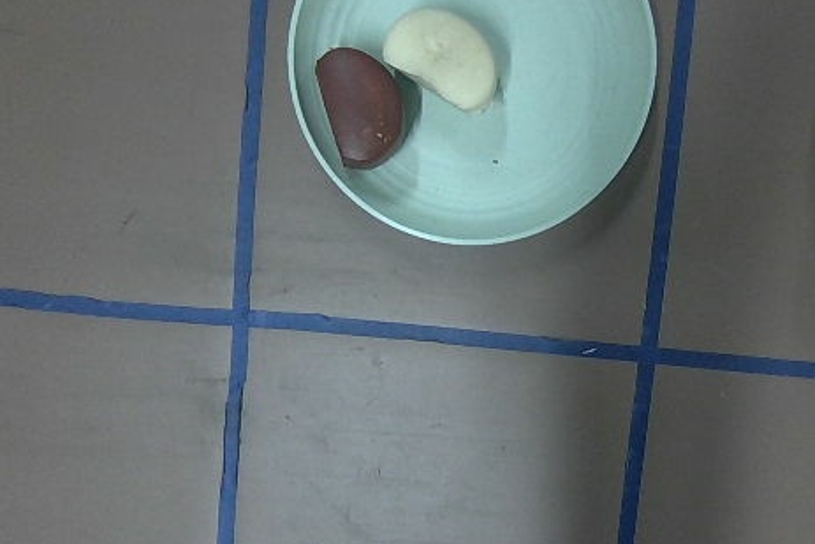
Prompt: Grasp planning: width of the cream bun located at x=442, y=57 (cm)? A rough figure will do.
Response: 4 cm

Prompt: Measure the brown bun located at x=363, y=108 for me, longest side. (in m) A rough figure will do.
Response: 0.06 m

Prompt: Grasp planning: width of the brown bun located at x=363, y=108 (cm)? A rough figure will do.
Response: 4 cm

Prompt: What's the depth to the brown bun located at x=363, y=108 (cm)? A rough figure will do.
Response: 43 cm

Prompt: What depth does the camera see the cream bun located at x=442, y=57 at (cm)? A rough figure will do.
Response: 43 cm

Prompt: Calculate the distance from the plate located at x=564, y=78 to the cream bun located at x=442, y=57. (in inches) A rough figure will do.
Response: 3 in

